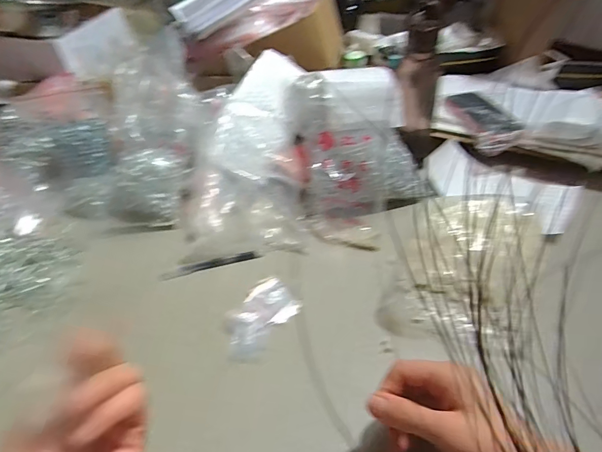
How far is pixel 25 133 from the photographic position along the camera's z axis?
736mm

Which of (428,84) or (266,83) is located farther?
(266,83)

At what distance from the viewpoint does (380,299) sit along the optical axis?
469 millimetres

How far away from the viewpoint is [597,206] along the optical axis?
0.556 meters

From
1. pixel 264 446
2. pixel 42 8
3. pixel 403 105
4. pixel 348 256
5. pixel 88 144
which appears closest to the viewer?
pixel 264 446

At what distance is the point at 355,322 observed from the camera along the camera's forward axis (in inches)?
18.22

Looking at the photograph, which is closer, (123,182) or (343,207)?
(343,207)

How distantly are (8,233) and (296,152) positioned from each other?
1.573 feet

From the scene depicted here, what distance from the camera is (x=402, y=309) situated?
457 mm

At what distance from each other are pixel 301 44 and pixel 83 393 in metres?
0.650

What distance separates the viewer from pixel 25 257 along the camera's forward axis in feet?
1.842

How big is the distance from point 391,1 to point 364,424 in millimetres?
1105

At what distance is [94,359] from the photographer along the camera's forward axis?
24.0 centimetres

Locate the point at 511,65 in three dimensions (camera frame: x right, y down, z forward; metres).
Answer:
(0.432, -0.328, 0.806)

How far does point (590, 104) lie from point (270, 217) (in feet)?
1.845

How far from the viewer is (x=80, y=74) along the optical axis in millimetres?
784

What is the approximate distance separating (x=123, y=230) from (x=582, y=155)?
726 millimetres

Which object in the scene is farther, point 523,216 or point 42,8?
point 42,8

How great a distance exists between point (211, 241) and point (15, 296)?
25.9 centimetres

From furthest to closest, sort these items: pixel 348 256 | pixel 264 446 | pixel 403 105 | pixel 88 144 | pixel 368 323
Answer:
pixel 88 144 > pixel 403 105 > pixel 348 256 > pixel 368 323 > pixel 264 446

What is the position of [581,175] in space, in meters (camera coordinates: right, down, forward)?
(0.428, -0.077, 0.599)

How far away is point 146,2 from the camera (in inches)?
36.80

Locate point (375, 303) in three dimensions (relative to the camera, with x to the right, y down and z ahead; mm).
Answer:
(89, 92, 468)
